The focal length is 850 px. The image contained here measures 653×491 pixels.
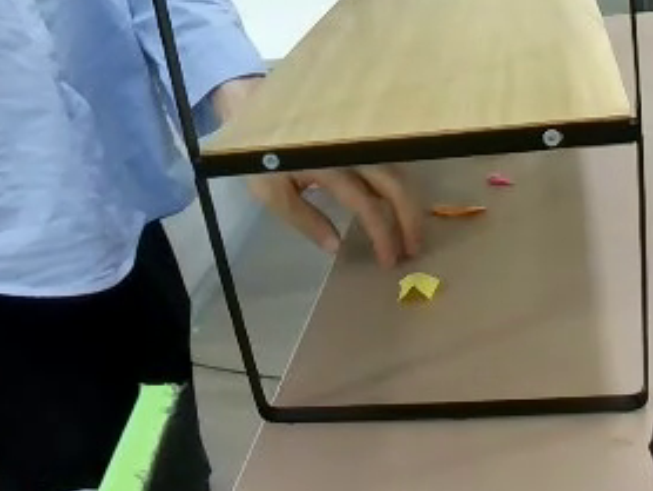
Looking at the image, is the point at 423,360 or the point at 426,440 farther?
the point at 423,360

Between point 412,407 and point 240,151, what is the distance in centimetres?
16.3

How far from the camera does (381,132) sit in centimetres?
37.1

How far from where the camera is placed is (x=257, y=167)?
15.29 inches

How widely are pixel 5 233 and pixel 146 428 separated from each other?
0.50 metres

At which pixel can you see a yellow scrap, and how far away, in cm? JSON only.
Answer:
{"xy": [419, 287], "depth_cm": 55.1}

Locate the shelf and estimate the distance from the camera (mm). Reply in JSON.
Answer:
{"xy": [419, 52], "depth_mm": 473}

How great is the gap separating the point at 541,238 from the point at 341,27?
0.669 ft

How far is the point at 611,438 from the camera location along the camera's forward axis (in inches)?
15.58

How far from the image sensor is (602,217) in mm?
595

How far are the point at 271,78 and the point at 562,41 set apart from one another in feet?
0.55

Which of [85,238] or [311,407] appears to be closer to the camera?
[311,407]

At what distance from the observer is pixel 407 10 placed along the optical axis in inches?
22.50

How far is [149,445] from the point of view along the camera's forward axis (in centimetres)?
12.8

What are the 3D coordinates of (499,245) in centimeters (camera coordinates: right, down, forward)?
(12.2, 0.1, 58.9)

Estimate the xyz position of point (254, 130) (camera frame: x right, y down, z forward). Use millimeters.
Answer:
(-35, -55, 403)

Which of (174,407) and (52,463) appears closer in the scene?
(174,407)

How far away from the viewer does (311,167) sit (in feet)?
1.26

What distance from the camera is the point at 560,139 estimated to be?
34.8cm
